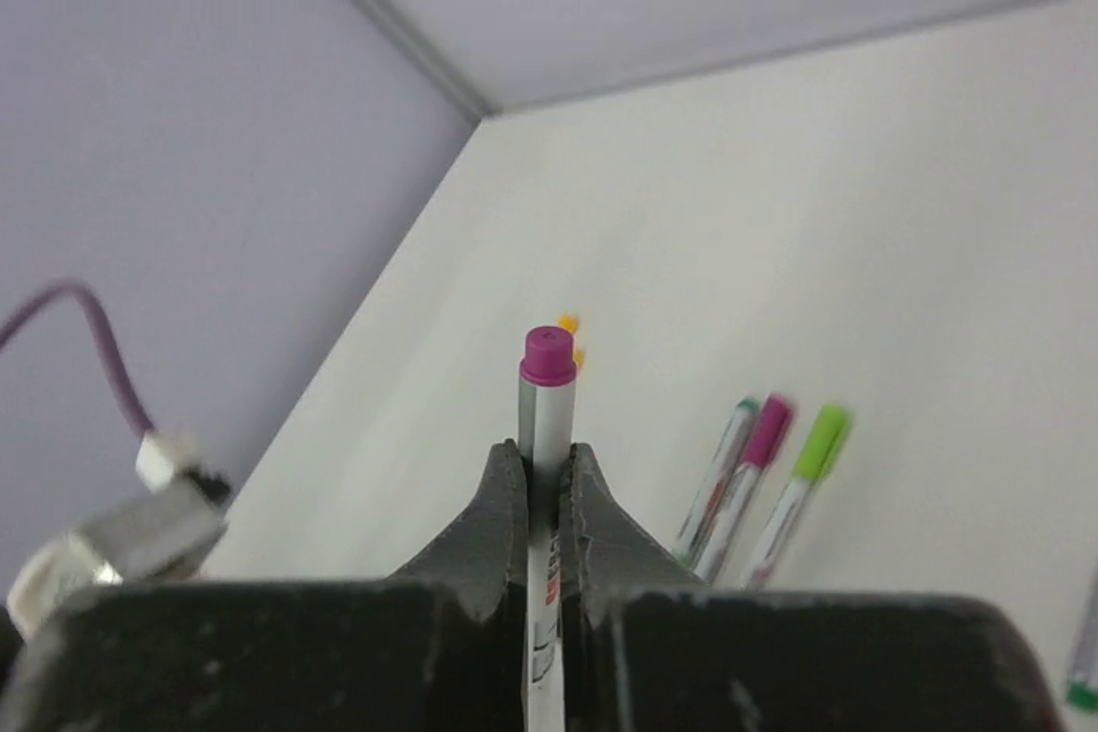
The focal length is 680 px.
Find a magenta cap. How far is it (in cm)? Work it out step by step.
Location: (546, 363)
Opposite edges: (548, 327), (548, 385)
Span in the image = 385 - 327 = 58 px
True span ≈ 1.0 cm
Depth = focal length · true span / span in the image = 680 · 1.0 / 58 = 11.7 cm
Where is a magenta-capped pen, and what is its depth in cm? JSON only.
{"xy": [773, 418], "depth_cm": 35.3}
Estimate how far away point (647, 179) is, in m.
0.555
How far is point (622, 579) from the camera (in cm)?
7.7
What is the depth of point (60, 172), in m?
0.659
